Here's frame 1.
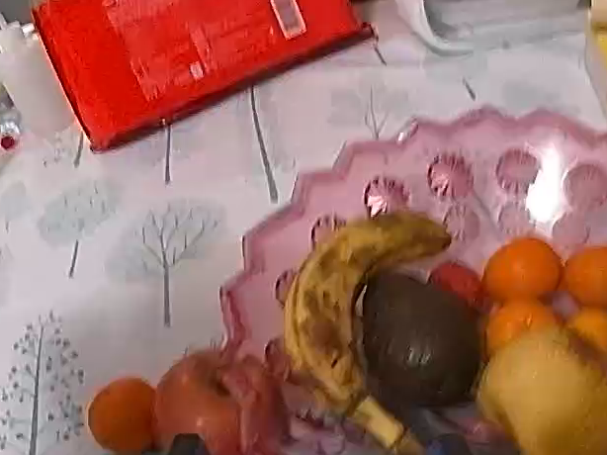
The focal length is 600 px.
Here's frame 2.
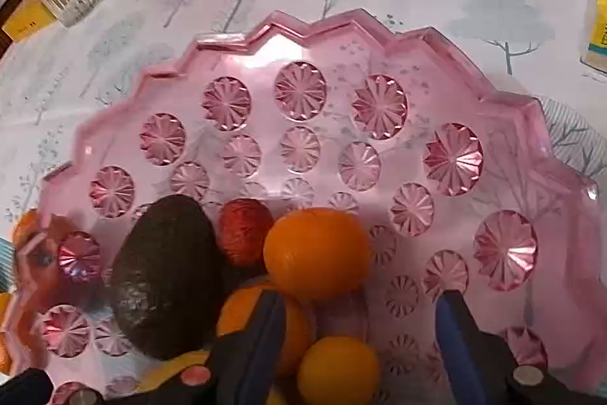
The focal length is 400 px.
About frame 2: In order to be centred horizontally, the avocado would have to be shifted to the right.
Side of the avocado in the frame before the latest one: right.
